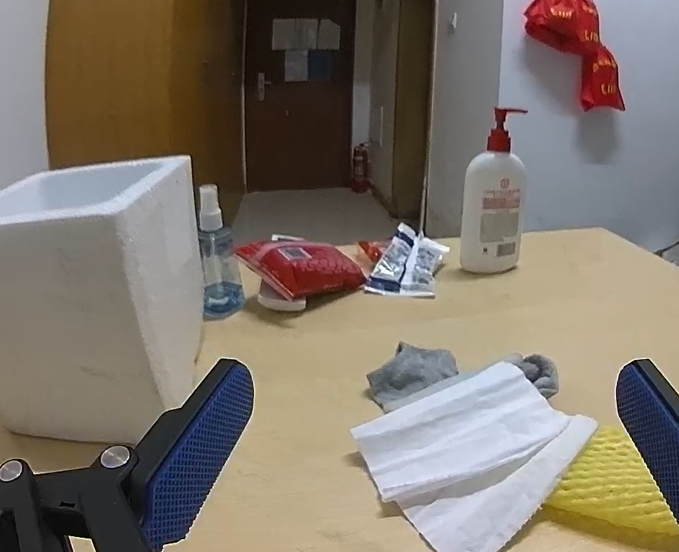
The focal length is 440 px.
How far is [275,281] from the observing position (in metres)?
0.417

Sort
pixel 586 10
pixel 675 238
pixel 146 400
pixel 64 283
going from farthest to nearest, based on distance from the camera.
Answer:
1. pixel 675 238
2. pixel 586 10
3. pixel 146 400
4. pixel 64 283

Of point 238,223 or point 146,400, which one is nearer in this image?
point 146,400

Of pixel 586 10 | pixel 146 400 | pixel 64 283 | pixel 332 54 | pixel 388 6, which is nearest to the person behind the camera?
pixel 64 283

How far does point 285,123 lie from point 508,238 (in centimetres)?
380.4

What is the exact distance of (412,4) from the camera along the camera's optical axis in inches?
102.83

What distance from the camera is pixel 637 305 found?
1.328 ft

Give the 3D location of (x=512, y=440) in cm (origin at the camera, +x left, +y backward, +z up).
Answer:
(-9.5, -22.9, -9.8)

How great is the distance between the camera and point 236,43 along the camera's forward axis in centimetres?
316.1

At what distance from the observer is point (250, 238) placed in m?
2.942

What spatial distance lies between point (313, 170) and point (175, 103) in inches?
104.83

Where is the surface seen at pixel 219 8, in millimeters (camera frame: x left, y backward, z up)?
(821, -2272, 1585)

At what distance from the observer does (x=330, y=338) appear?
0.399 m

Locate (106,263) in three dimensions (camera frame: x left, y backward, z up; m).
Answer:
(0.129, -0.218, 0.004)

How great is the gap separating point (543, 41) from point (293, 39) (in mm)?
2874

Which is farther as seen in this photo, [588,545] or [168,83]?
[168,83]

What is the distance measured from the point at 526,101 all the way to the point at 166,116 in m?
1.417

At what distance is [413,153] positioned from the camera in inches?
118.11

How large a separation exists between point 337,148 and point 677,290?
3.916 m

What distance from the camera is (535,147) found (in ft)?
5.287

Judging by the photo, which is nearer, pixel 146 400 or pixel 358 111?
pixel 146 400

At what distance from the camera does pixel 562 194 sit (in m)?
1.706

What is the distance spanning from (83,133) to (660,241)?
9.234 feet
